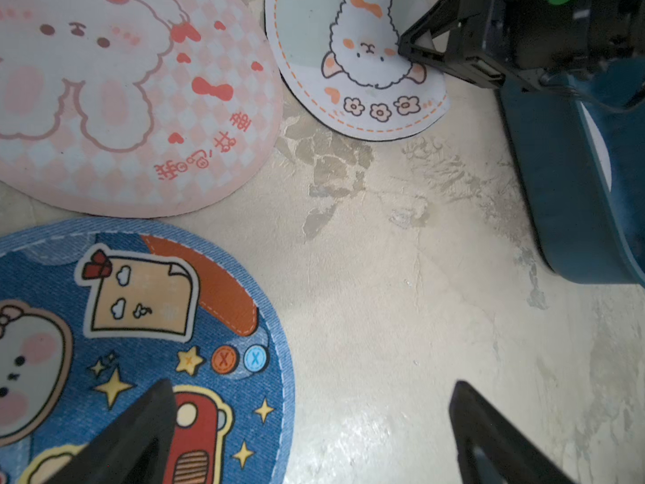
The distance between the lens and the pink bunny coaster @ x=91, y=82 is 153 mm.
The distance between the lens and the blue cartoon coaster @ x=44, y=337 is 130 mm.
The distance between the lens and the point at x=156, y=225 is 156 mm.
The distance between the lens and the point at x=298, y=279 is 189 mm.
